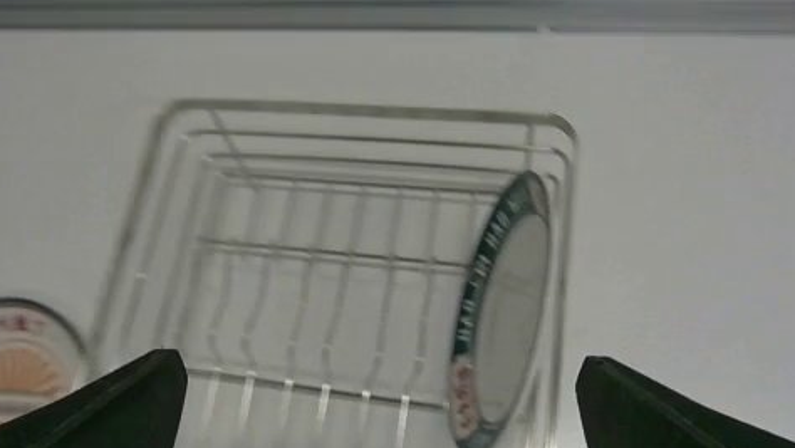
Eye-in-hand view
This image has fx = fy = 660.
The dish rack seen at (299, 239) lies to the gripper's left.
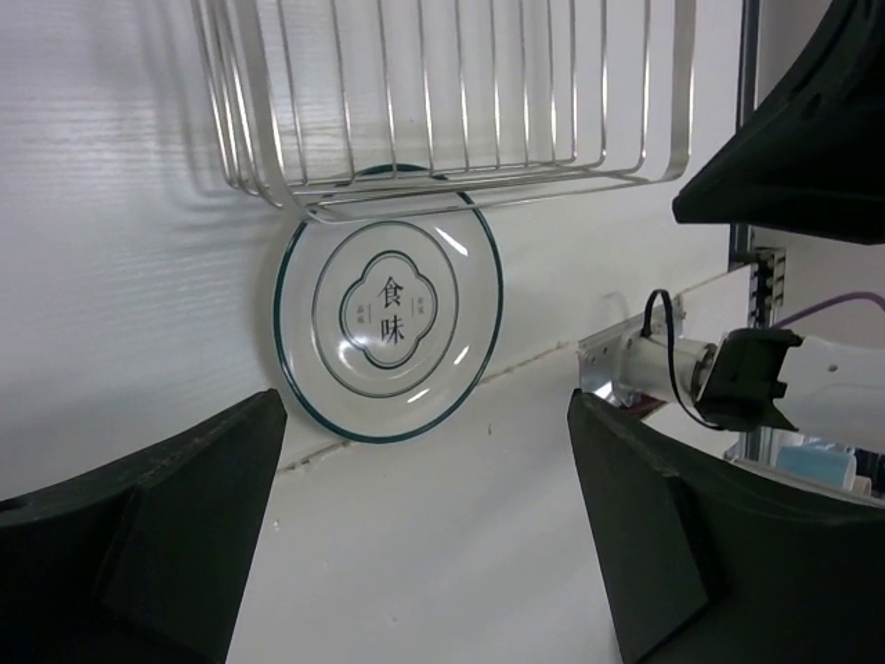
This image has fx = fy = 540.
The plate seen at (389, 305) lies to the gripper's left.
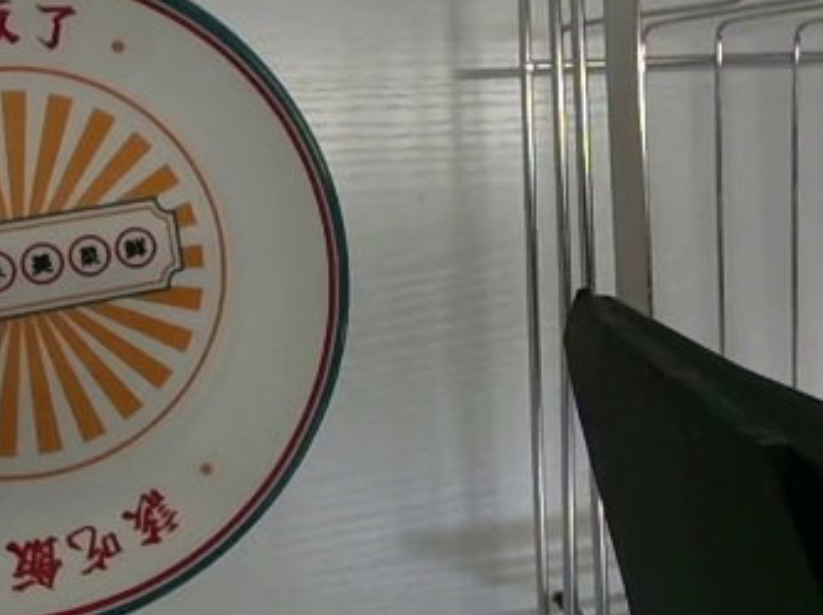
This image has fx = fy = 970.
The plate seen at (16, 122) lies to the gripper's left.
